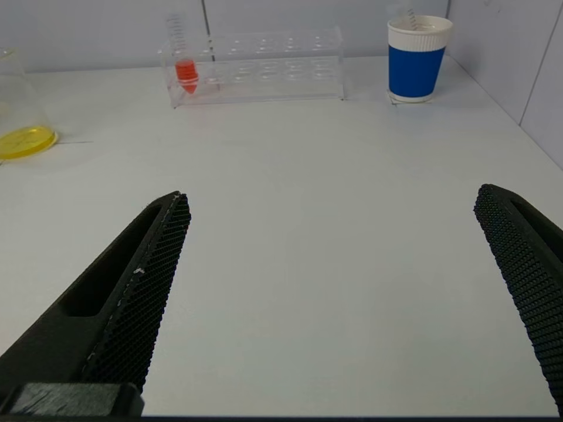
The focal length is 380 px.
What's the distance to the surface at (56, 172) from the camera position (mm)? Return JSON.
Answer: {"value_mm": 423}
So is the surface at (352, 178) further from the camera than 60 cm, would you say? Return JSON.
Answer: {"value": false}
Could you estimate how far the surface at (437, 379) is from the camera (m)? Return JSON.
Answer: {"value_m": 0.212}
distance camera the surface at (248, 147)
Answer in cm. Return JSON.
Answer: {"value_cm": 43.5}
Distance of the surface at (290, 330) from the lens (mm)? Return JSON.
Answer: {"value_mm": 246}
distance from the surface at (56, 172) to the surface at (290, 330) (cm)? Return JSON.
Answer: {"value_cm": 32.7}
